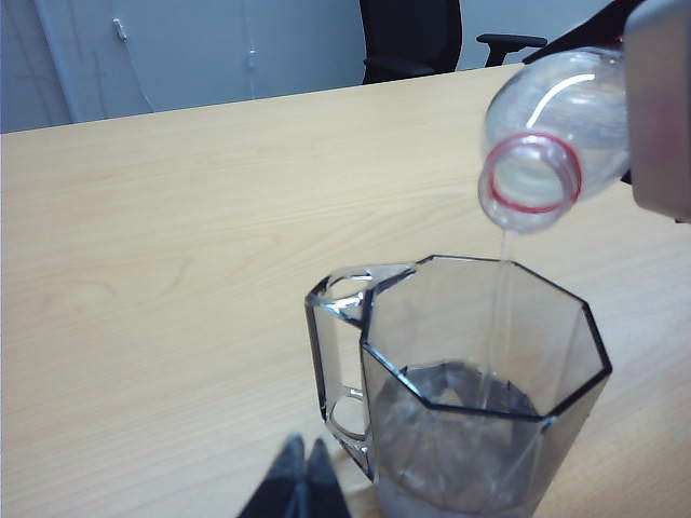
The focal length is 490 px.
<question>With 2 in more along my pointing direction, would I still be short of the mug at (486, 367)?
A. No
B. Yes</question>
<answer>B</answer>
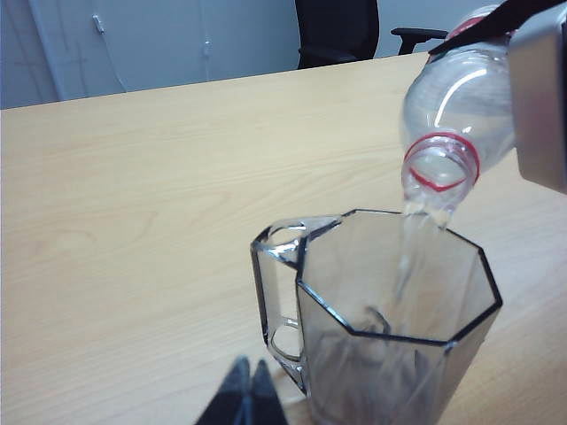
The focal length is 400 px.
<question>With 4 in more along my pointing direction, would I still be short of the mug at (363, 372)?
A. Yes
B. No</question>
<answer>B</answer>
